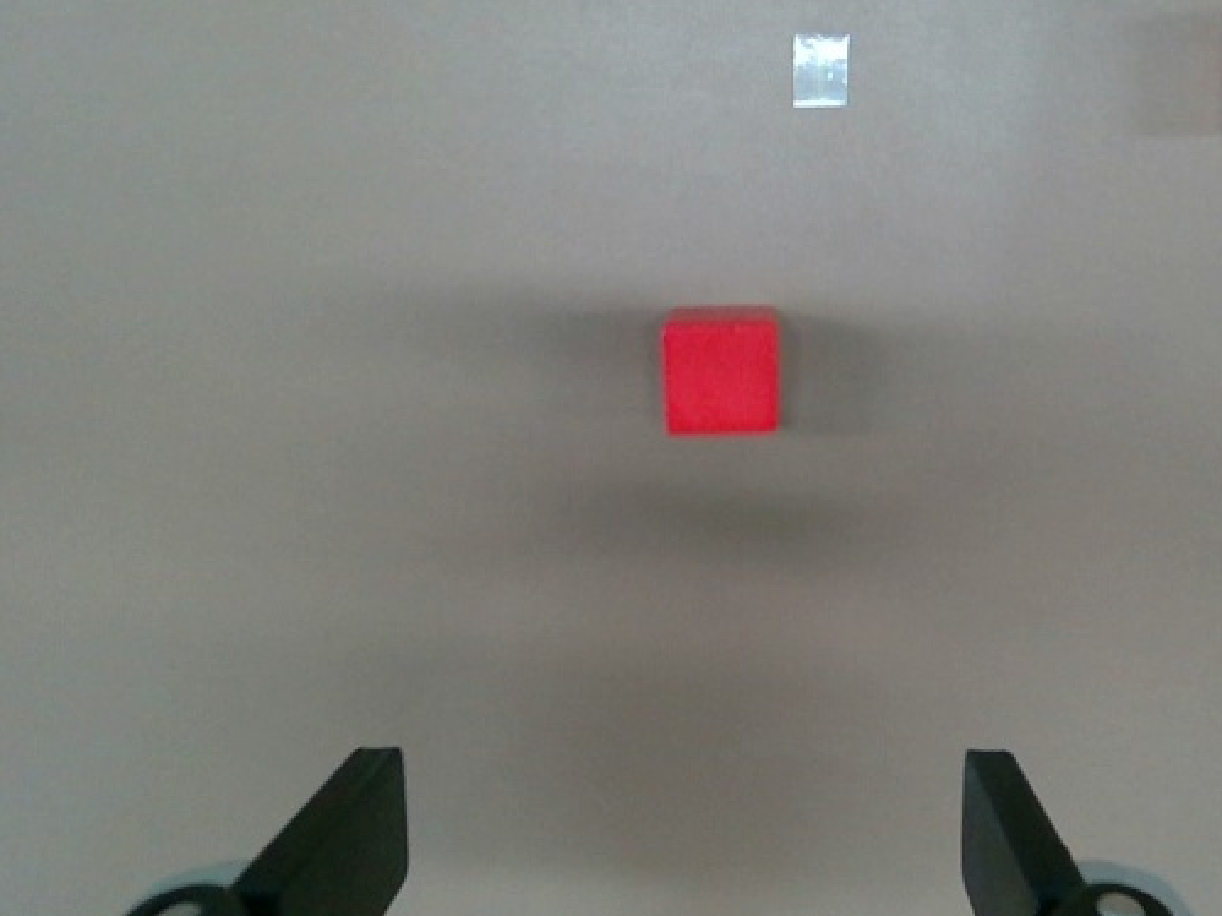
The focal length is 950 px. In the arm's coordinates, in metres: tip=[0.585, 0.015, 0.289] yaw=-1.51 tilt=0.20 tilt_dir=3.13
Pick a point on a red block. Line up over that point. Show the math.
Red block: pixel (721, 349)
Spot straight below the gripper: (730, 394)
Gap right in the picture ≈ -0.003 m
Gap up in the picture ≈ 0.019 m
Picture right, in the arm's axes = (cos(yaw), sin(yaw)) = (cos(-1.51), sin(-1.51)) = (0.061, -0.998)
Picture up, in the arm's axes = (-sin(yaw), cos(yaw)) = (0.998, 0.061)
Move = gap right × picture right + gap up × picture up = -0.003 × (0.061, -0.998) + 0.019 × (0.998, 0.061) = (0.019, 0.004) m
Goal = tip + move = (0.585, 0.015) + (0.019, 0.004) = (0.604, 0.019) m
Length of the move = √(0.019² + 0.004²) = 0.019 m
Already lined up (within 0.02 m)? 0.019 < 0.02, so yes
